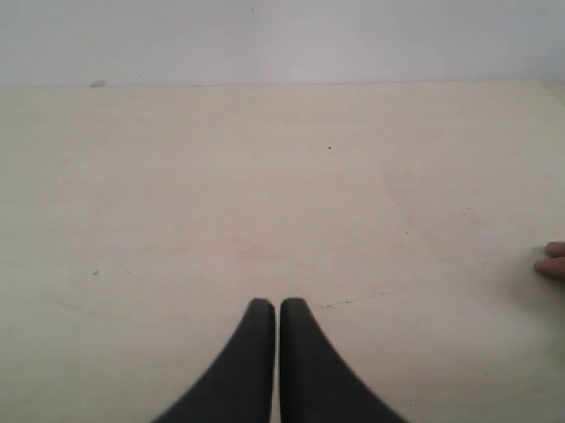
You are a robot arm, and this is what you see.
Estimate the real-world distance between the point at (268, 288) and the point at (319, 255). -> Approximately 5.2 cm.
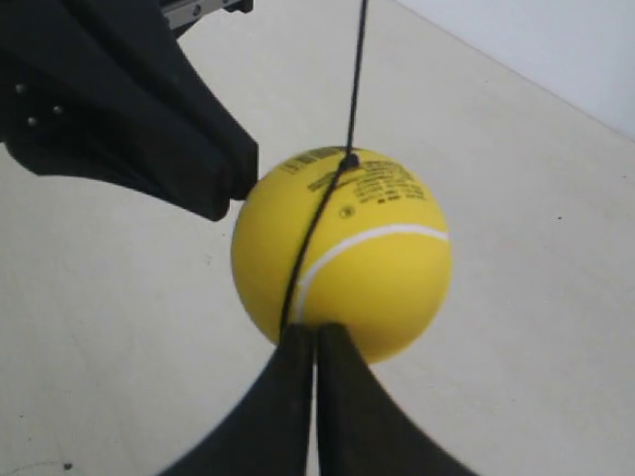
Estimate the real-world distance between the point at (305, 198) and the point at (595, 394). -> Approximately 25.0 cm.
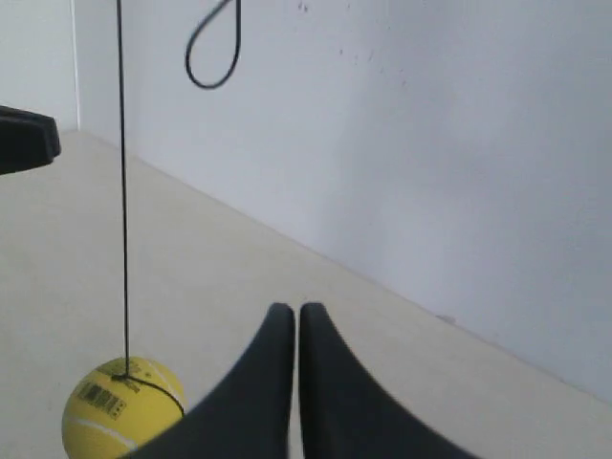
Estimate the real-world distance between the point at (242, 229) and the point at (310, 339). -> Approximately 63.9 cm.
